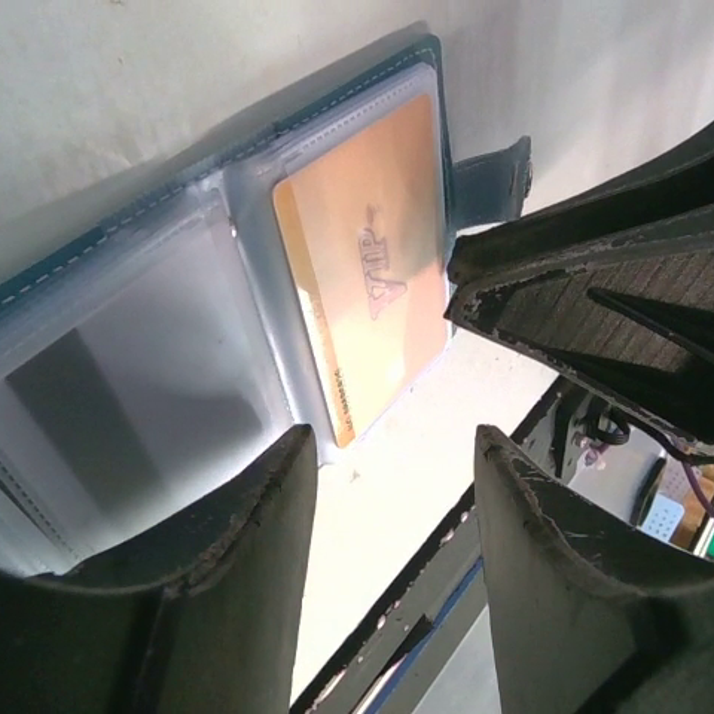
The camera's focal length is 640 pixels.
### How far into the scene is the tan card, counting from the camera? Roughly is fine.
152 mm

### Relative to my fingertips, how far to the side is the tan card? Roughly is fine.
Left 8 mm

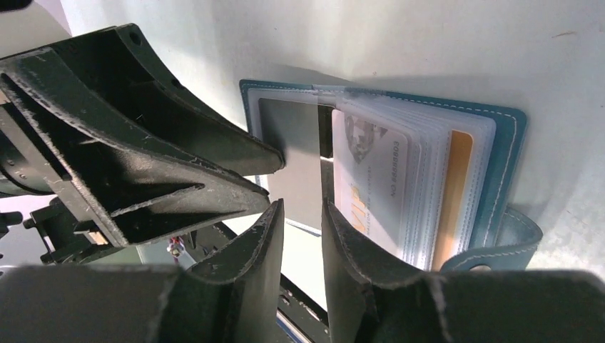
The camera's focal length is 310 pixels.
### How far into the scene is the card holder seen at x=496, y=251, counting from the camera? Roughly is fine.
103 mm

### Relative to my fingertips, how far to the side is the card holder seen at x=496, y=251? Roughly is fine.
Right 67 mm

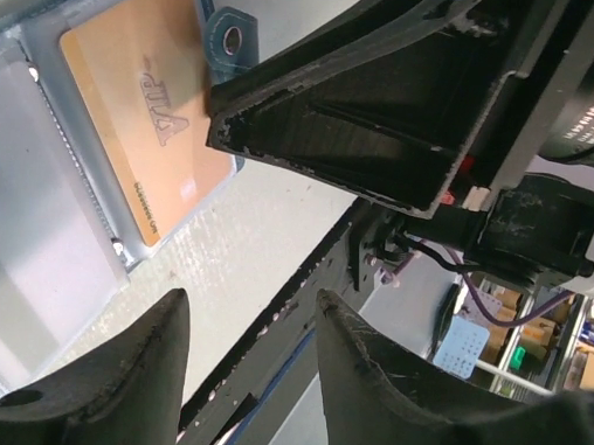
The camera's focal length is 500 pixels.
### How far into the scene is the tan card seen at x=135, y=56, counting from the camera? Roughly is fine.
160 mm

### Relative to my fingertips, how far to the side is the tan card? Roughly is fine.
Left 37 mm

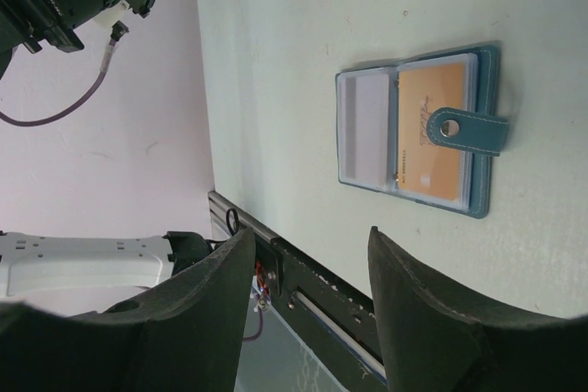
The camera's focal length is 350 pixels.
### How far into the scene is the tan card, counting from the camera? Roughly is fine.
229 mm

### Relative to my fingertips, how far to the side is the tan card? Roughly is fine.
Right 78 mm

